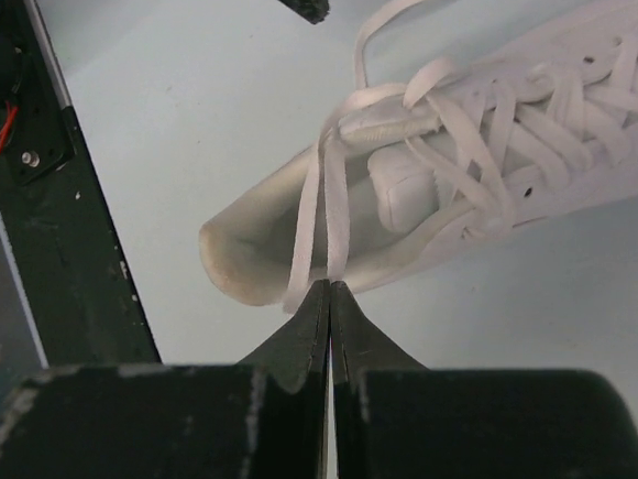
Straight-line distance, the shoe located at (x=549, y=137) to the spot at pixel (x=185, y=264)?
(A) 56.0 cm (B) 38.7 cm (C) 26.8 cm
(C)
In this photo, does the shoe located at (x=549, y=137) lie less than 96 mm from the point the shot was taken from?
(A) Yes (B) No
(B)
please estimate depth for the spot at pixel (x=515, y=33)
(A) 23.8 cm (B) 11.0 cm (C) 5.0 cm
(A)
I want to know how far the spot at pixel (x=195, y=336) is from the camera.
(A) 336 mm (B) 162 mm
(A)
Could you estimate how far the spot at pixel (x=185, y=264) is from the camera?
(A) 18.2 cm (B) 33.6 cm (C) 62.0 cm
(B)
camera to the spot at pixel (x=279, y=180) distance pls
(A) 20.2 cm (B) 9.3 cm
(A)
